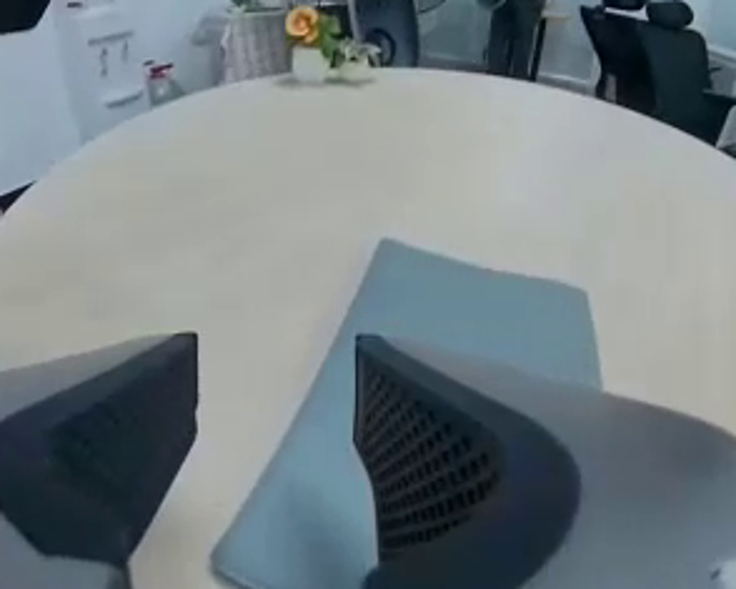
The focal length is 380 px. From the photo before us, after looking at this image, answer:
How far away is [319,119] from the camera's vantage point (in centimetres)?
48.0

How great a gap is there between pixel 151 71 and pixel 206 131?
1.57 m

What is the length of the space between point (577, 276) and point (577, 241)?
5.0cm

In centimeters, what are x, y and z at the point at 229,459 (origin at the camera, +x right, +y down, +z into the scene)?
(-6.2, 8.2, 17.9)

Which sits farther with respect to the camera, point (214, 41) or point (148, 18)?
point (214, 41)

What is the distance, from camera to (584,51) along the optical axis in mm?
3359

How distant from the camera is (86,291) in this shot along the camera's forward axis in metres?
0.23

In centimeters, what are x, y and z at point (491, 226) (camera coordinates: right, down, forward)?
(10.9, -5.4, 33.3)

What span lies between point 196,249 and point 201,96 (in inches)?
15.98

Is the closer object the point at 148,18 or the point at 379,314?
the point at 379,314

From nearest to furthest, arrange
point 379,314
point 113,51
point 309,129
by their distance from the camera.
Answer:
1. point 379,314
2. point 309,129
3. point 113,51

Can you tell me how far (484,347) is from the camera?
0.23 metres

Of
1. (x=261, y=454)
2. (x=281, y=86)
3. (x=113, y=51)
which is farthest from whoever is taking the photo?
(x=113, y=51)

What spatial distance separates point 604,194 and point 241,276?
0.38 metres

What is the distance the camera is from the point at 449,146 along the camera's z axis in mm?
446

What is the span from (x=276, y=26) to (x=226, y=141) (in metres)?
1.51

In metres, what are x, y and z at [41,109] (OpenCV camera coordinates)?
(-1.506, -0.750, 1.183)

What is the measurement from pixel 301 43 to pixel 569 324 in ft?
1.87

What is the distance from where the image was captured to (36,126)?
47.61 inches

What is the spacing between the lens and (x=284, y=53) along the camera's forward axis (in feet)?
5.12

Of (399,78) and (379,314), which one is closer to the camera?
(379,314)

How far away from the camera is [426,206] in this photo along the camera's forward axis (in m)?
0.34

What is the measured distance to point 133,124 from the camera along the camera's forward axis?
42.5cm
